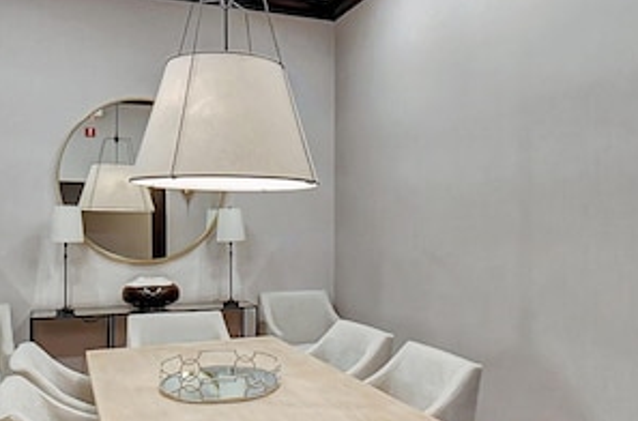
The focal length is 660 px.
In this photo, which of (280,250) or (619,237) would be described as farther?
(280,250)

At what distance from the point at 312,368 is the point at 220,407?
66cm

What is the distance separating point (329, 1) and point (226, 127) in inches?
130

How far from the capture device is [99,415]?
201cm

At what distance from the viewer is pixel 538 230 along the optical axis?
302 centimetres

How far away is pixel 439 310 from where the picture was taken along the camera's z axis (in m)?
3.74

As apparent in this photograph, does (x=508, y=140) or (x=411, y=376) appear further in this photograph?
(x=508, y=140)

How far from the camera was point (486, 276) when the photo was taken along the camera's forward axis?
3356mm

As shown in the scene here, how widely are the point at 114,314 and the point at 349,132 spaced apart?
6.83 ft

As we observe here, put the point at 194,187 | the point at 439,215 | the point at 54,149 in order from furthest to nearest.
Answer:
the point at 54,149 → the point at 439,215 → the point at 194,187

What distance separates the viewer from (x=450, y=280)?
366cm

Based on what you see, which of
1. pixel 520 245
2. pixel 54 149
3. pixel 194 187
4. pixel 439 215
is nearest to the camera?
pixel 194 187

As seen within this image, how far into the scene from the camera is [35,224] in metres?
4.37

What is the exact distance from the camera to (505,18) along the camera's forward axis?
3.27 m

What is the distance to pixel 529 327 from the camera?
3052mm

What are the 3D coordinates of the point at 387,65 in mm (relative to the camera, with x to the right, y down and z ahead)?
(452, -942, 4392)

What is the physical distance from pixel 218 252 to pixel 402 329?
151 cm

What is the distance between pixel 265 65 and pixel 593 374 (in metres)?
1.80

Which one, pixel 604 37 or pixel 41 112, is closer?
pixel 604 37

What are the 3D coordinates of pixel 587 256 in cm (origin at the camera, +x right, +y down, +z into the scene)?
(111, 20, 274)

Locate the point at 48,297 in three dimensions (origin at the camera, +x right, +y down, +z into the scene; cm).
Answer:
(-179, 58, 437)

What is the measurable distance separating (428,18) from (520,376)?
82.6 inches

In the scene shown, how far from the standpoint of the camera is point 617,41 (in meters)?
2.64
